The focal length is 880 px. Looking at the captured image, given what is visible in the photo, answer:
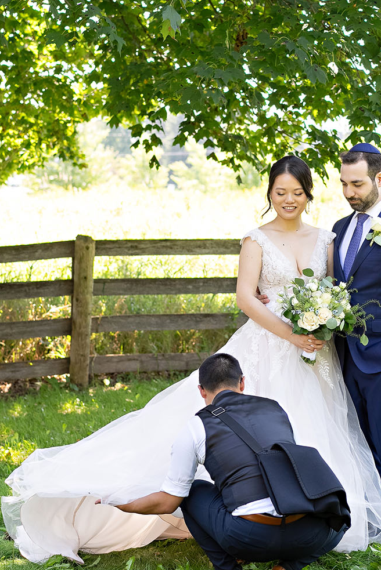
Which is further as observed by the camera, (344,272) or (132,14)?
(132,14)

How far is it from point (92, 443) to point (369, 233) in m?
1.98

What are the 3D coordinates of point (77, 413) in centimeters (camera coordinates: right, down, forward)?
(-101, 115, 815)

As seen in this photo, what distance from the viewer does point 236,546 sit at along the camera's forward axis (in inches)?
161

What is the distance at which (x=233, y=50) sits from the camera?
6.89 metres

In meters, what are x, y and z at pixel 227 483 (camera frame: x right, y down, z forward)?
(0.17, 0.90, 4.08)

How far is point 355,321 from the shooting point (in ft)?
15.7

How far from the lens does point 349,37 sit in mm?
6955

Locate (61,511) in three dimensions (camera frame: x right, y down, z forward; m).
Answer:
(-0.69, 1.22, 4.94)

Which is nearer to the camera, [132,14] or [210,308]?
[132,14]

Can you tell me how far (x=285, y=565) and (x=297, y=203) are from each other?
6.52 ft

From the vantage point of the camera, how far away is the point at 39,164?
11593 millimetres

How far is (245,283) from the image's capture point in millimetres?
5174

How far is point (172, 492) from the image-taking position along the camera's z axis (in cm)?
424

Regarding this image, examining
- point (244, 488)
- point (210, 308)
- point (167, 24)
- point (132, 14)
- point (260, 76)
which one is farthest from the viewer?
point (210, 308)

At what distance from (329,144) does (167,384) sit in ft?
10.1

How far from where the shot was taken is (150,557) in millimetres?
4990

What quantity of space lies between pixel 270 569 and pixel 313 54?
13.1 ft

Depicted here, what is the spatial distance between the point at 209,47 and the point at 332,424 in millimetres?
3618

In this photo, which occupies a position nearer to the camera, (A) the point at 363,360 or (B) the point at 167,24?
(A) the point at 363,360

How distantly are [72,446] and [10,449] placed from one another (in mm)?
2086

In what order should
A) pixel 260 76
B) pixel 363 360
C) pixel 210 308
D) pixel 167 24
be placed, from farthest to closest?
pixel 210 308 → pixel 260 76 → pixel 167 24 → pixel 363 360

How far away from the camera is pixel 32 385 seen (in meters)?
9.56
